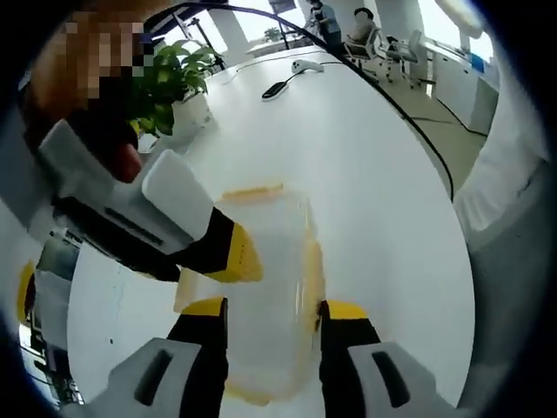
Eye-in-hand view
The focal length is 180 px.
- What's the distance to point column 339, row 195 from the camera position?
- Roughly 22 cm from the viewpoint.
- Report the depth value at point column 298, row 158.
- It's 28 cm away.
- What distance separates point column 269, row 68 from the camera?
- It's about 72 cm away.
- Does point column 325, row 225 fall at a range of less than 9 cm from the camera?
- No
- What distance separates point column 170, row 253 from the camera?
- Roughly 7 cm from the viewpoint.
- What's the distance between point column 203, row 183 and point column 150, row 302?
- I'd say 24 cm.
